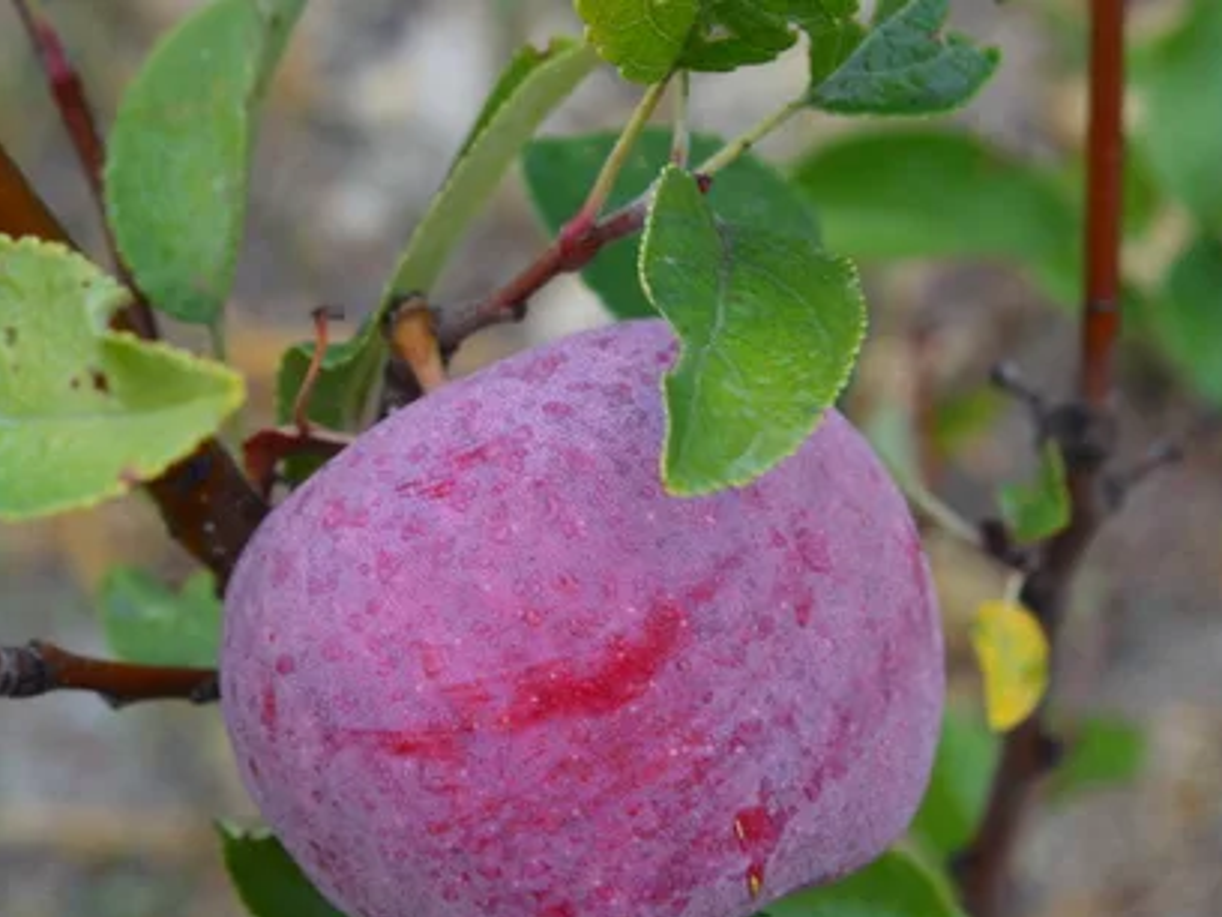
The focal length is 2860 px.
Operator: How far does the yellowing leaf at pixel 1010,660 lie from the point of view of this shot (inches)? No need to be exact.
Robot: 14 in
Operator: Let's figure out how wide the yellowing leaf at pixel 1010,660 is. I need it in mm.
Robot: 9 mm
